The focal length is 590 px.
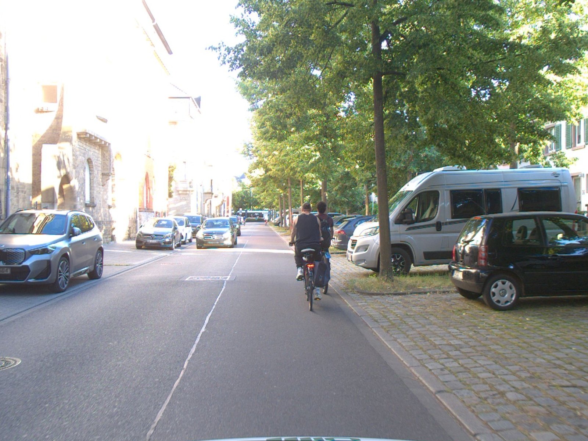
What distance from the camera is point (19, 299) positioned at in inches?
425

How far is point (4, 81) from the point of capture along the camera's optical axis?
18147mm

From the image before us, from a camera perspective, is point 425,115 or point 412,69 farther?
point 425,115

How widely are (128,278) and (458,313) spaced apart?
8565mm

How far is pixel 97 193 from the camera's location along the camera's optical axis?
28.6 m

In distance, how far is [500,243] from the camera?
923 centimetres

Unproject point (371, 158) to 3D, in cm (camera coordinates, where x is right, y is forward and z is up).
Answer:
(181, 1385, 137)

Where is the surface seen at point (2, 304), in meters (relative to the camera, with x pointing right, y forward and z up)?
(-5.04, 10.14, -1.38)

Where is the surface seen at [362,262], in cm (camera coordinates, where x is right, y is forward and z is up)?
(164, 1433, -97)

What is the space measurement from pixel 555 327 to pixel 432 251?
21.3 feet

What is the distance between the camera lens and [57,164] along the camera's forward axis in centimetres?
2302

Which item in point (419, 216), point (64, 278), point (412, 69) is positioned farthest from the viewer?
point (419, 216)

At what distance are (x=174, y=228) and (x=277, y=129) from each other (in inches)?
310

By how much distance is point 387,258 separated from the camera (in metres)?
12.2

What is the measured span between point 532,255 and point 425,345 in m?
3.17

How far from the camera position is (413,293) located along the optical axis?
11094 mm

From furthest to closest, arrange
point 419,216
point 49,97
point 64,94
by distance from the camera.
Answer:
1. point 49,97
2. point 64,94
3. point 419,216

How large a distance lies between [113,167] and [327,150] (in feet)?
40.1

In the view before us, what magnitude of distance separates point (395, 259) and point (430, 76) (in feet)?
13.8

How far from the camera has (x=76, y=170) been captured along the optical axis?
25281 millimetres

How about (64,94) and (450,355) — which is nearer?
(450,355)

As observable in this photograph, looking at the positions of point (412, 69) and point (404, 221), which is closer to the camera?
point (412, 69)

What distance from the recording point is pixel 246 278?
14096 millimetres
